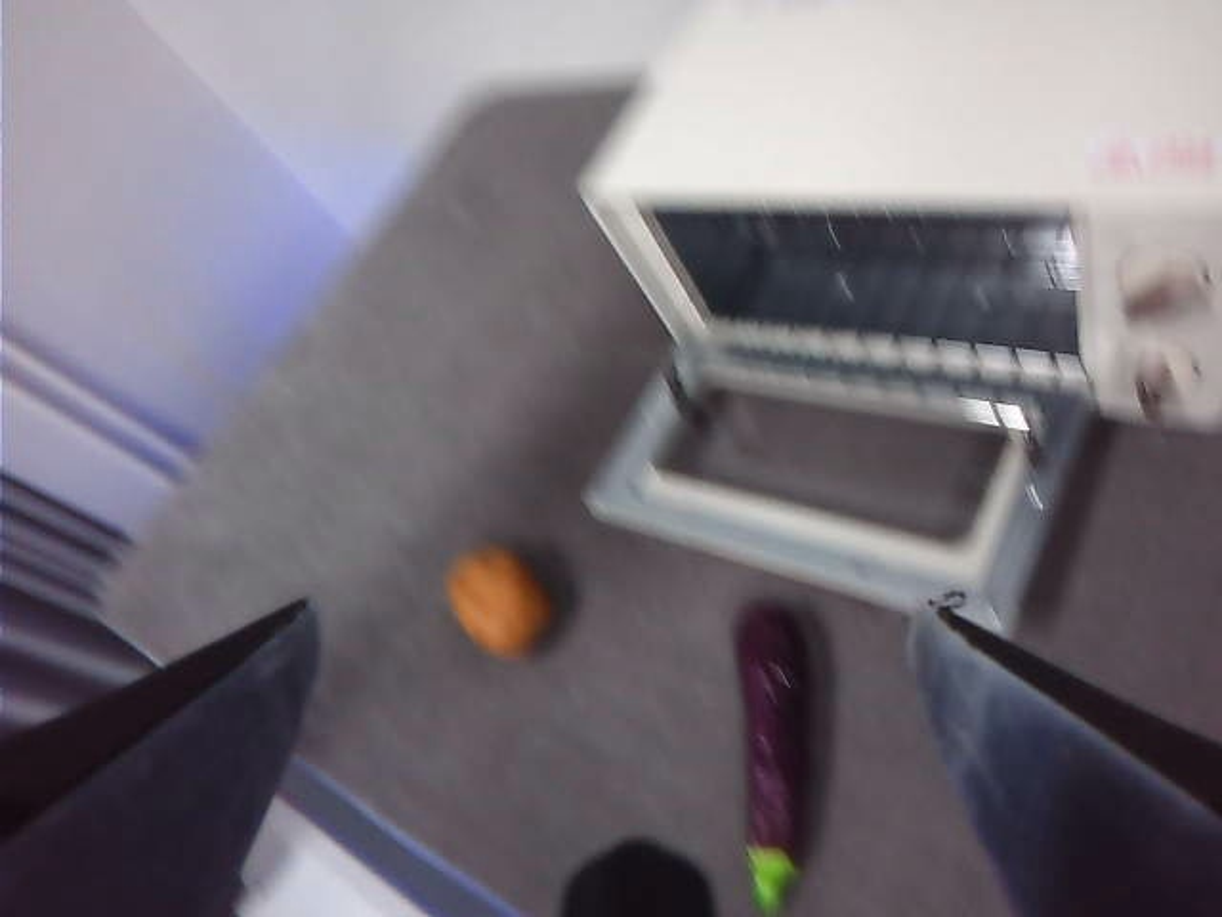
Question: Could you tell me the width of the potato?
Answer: 6.0 centimetres, roughly.

